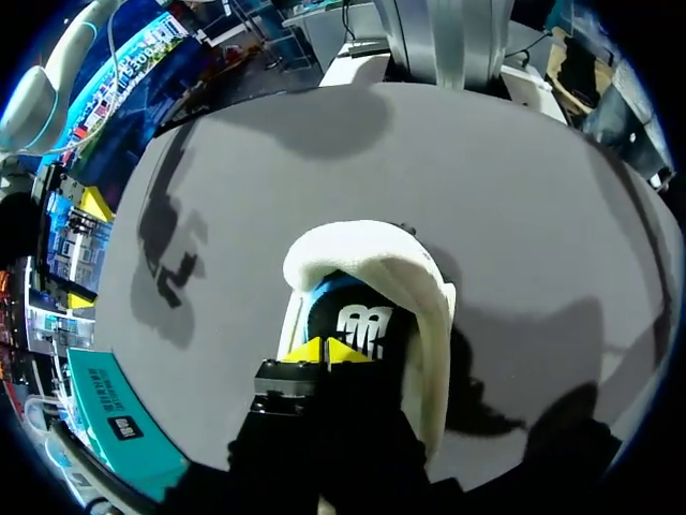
i need the depth for the spot at pixel (x=288, y=150)
24.5 cm from the camera.
Which is nearest the camera out of the spot at pixel (x=516, y=312) and the spot at pixel (x=194, y=162)?
The closer one is the spot at pixel (x=516, y=312).
How much farther from the camera is the spot at pixel (x=364, y=105) than the spot at pixel (x=478, y=119)?
5.0 cm, approximately.
If you measured from the camera, would the spot at pixel (x=191, y=317) or the spot at pixel (x=331, y=320) be closer?
The closer one is the spot at pixel (x=331, y=320).
In three-dimensional space, how far apart are the spot at pixel (x=191, y=317) and the spot at pixel (x=331, y=320)?
Approximately 21.1 cm.
